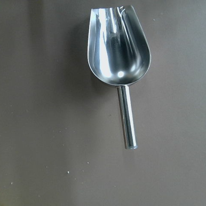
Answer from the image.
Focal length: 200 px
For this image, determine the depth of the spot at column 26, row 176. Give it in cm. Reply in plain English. Roughly 33.4 cm from the viewpoint.
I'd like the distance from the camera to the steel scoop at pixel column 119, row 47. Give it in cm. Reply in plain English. The camera is 32.3 cm from the steel scoop at pixel column 119, row 47.
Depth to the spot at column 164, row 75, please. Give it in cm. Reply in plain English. That's 34.8 cm.
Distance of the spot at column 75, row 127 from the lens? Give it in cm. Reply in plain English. Around 33.9 cm.
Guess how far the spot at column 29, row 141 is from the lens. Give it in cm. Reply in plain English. 33.5 cm.
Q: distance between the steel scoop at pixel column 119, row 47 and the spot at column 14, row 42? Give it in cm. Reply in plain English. That's roughly 17.9 cm.
